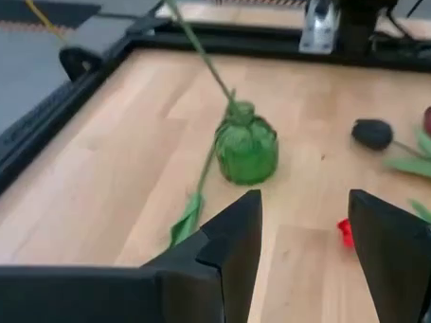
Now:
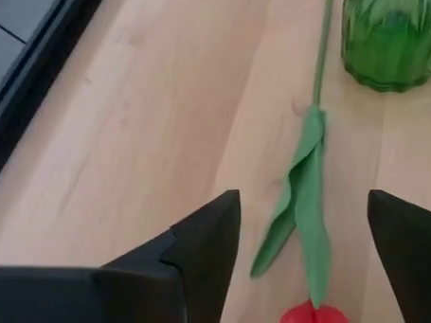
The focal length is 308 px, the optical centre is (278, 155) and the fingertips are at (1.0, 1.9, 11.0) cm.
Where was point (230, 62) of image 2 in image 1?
[151, 165]
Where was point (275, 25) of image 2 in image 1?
[184, 143]
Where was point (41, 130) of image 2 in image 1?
[6, 204]
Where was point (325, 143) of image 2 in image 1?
[199, 213]
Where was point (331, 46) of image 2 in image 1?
[215, 158]
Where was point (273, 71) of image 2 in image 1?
[177, 171]
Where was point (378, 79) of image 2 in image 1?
[237, 178]
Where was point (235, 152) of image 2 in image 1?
[144, 220]
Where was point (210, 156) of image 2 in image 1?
[128, 222]
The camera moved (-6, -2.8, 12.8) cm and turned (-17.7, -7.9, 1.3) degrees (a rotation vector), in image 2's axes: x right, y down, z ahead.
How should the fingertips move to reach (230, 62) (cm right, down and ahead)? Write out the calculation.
Match in image 1: (151, 165)
Lens distortion: small
Corrected for the turn = (151, 165) rotated by (17.7, 7.9, -1.3) degrees = (194, 72)
Parallax in x = 194 - 230 = -36 px
Pixels from centre = 194 - 278 = -84 px
Depth = (focal length * move right - pixels from centre * move ahead) / parallax = (308 * (-6) - (-84) * 12.8) / (-36) = (-1848 - (-1075.2)) / (-36) = -772.8 / (-36) = 21.5 cm
Right of the camera = (x - centre x) * depth / focal length = (230 - 278) * 21.5 / 308 = -3.4 cm
Down from the camera = (y - centre y) * depth / focal length = (62 - 155) * 21.5 / 308 = -6.5 cm
From the fingertips = (right, down, depth) - fingertips = (-3.4, -6.5, 21.5) - (1.0, 1.9, 11.0) = (-4.4, -8.4, 10.5) cm
Between the fingers? no
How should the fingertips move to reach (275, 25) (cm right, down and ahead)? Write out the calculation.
Match in image 1: (184, 143)
Lens distortion: small
Corrected for the turn = (184, 143) rotated by (17.7, 7.9, -1.3) degrees = (224, 47)
Parallax in x = 224 - 275 = -51 px
Pixels from centre = 224 - 278 = -54 px
Depth = (focal length * move right - pixels from centre * move ahead) / parallax = (308 * (-6) - (-54) * 12.8) / (-51) = (-1848 - (-691.2)) / (-51) = -1156.8 / (-51) = 22.7 cm
Right of the camera = (x - centre x) * depth / focal length = (275 - 278) * 22.7 / 308 = -0.2 cm
Down from the camera = (y - centre y) * depth / focal length = (25 - 155) * 22.7 / 308 = -9.6 cm
From the fingertips = (right, down, depth) - fingertips = (-0.2, -9.6, 22.7) - (1.0, 1.9, 11.0) = (-1.2, -11.5, 11.7) cm
Between the fingers? no
